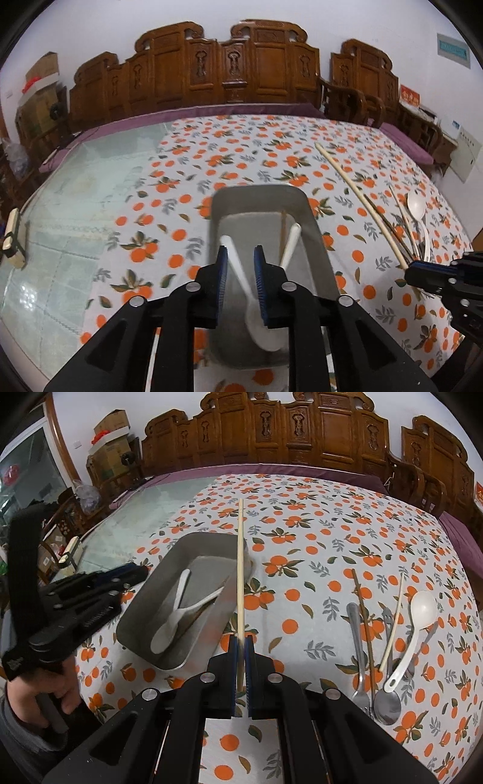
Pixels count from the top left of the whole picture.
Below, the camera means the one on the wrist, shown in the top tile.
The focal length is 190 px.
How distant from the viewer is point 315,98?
1.070 meters

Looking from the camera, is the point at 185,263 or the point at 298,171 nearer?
the point at 185,263

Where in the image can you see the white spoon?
(259, 326)

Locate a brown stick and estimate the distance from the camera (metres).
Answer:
(283,229), 0.255 metres

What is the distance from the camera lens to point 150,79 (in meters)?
0.978

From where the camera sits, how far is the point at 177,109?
1063 mm

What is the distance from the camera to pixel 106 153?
0.467 meters

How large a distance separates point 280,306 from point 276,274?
2.2 cm

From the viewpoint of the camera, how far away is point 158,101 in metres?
1.070

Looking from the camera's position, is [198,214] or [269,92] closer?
[198,214]

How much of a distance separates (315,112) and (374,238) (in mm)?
1005

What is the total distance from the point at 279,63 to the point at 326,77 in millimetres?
383

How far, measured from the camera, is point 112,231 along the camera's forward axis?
25.2 centimetres

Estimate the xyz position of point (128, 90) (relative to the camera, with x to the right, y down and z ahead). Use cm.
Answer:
(-84.6, -85.4, 100.2)

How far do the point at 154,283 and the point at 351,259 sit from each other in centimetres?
26.3

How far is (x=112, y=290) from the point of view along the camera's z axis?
0.606 feet

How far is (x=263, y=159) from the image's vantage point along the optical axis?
387 millimetres

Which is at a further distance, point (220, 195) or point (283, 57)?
point (283, 57)

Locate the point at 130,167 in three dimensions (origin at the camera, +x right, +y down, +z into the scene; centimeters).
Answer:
(-27.3, -9.5, 39.3)
